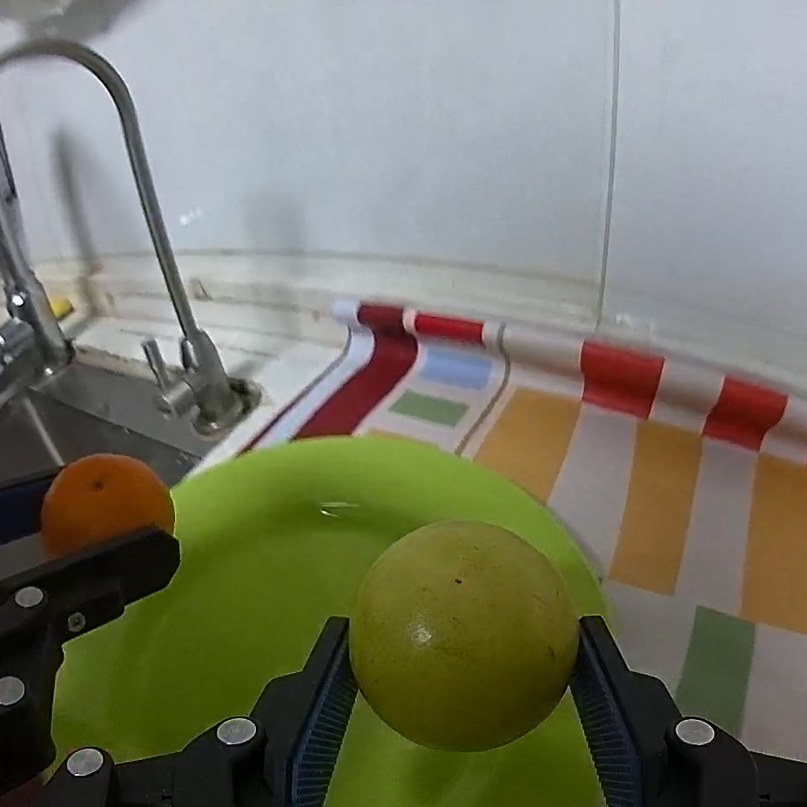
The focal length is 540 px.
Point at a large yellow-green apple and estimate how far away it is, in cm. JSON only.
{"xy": [463, 643], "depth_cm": 9.1}
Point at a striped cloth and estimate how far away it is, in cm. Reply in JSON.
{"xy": [718, 495], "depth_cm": 23.8}
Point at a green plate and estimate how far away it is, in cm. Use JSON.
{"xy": [248, 608], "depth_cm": 19.9}
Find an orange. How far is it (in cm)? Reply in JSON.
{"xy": [106, 502], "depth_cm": 12.3}
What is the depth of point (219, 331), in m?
0.380
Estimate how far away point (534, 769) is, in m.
0.144
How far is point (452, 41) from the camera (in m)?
0.197
